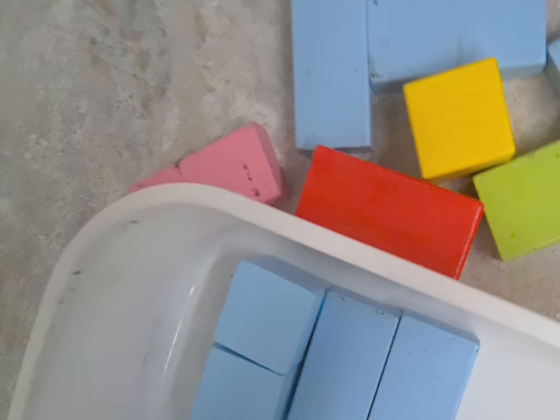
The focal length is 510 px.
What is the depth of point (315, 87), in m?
0.182
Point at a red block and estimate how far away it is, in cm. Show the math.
Location: (407, 217)
Edge pixels: (305, 182), (472, 241)
Size in pixels = sqrt((472 - 305)^2 + (241 - 182)^2) = 177 px
Actual size: about 5.8 cm
Depth = focal length * actual size / size in pixels = 510 * 5.8 / 177 = 16.7 cm
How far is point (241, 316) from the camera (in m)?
0.172
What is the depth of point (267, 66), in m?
0.200
